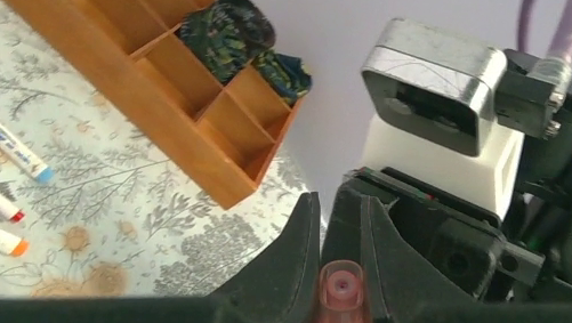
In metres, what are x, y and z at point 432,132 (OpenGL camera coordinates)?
(0.052, 0.010, -0.169)

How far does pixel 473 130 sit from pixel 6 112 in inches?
14.82

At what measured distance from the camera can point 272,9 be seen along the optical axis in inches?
29.84

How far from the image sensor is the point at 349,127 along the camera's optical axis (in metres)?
0.716

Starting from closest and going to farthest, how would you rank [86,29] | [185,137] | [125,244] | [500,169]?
[500,169], [125,244], [86,29], [185,137]

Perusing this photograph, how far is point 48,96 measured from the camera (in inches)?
17.52

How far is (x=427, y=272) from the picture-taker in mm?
87

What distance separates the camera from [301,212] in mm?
127

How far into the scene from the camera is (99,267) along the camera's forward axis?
15.63 inches

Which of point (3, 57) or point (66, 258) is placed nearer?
point (66, 258)

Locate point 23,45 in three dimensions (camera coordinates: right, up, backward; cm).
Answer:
(-22.4, 10.1, -45.2)

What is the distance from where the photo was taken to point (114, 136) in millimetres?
475

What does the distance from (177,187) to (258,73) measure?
203mm

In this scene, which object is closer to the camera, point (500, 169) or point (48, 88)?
point (500, 169)

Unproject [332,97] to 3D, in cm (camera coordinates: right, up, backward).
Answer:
(7.1, 9.5, -72.4)

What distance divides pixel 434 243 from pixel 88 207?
12.94 inches

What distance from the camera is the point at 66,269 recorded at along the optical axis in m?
0.378

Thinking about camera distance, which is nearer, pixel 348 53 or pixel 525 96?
pixel 525 96

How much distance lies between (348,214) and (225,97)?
0.404 m

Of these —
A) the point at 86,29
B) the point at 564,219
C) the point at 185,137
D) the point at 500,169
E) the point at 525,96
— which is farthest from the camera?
the point at 185,137

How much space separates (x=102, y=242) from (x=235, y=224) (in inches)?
6.11

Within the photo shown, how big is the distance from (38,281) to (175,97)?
25.4 cm

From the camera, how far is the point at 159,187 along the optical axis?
0.482 metres
